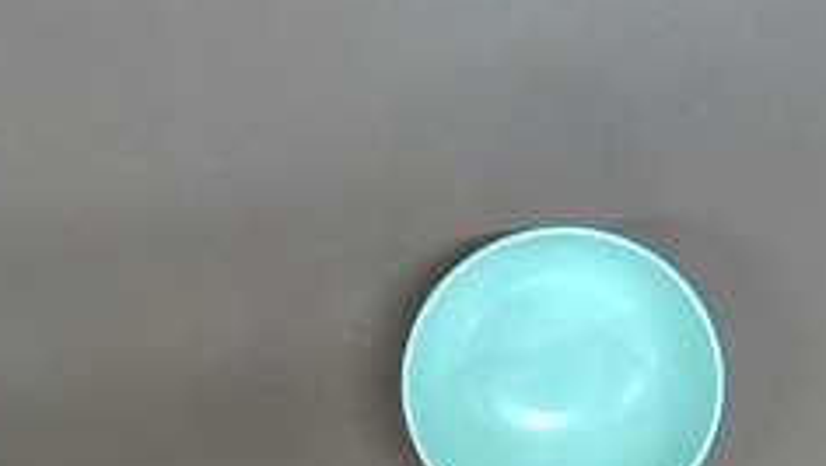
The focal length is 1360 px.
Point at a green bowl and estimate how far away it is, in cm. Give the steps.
Position in the image: (565, 369)
Opposite edges: (404, 385), (722, 385)
Span in pixels = 722 - 404 = 318 px
Actual span ≈ 14.0 cm
Distance from the camera = focal length * actual span / span in pixels = 1360 * 14.0 / 318 = 59.9 cm
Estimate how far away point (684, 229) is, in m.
0.61
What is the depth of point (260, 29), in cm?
60.7
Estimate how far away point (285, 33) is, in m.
0.61
